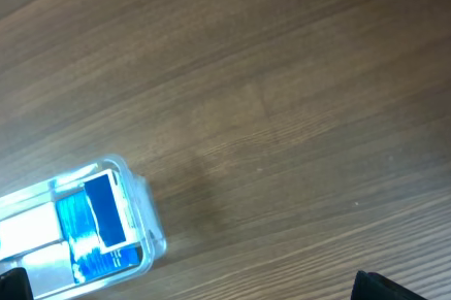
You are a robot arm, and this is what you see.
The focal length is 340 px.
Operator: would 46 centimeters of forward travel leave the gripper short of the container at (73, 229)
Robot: No
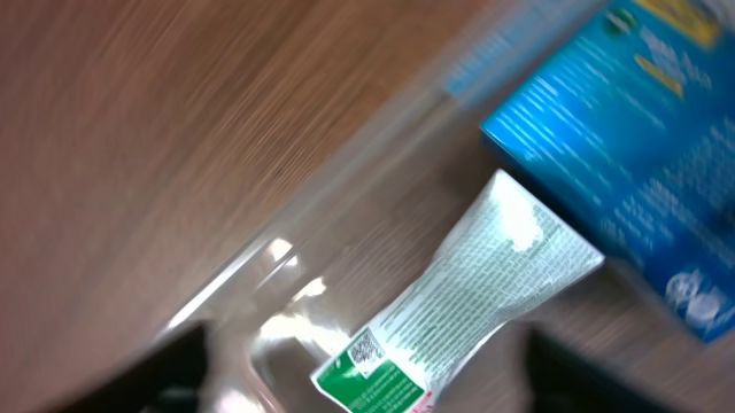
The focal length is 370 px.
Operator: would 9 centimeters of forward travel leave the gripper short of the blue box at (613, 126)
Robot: No
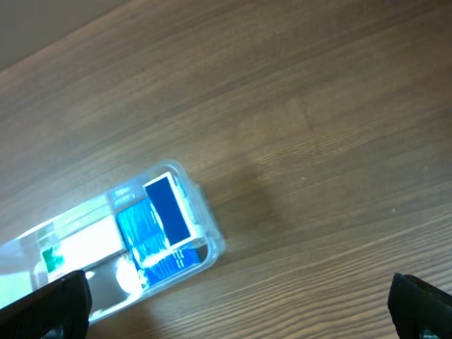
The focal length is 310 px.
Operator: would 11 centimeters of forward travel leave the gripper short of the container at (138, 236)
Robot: Yes
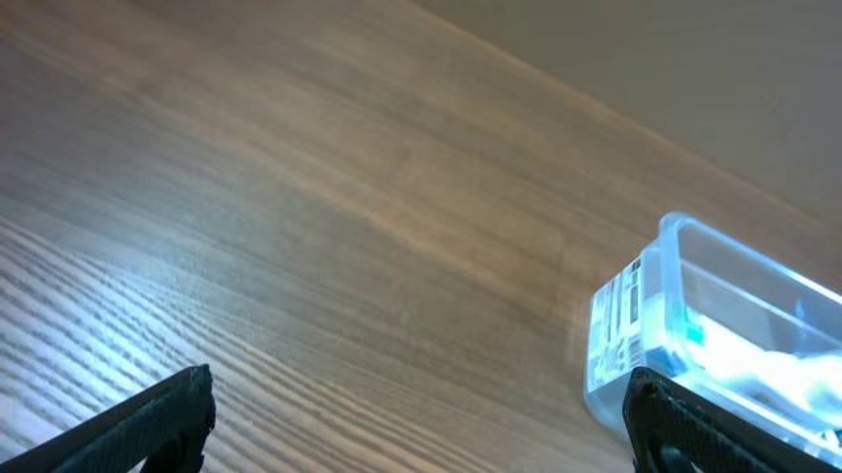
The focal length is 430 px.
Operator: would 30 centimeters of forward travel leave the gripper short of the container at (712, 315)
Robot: No
